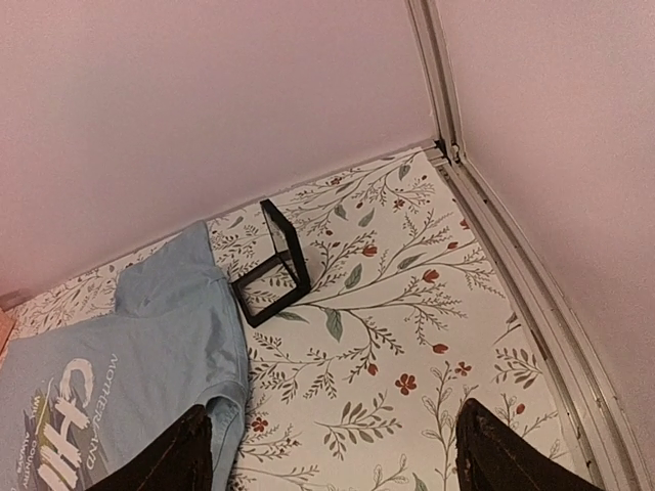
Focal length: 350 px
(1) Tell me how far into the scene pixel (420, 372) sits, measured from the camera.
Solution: 0.253 m
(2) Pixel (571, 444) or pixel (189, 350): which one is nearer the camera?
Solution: Pixel (571, 444)
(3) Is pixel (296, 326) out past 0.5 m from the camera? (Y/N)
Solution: N
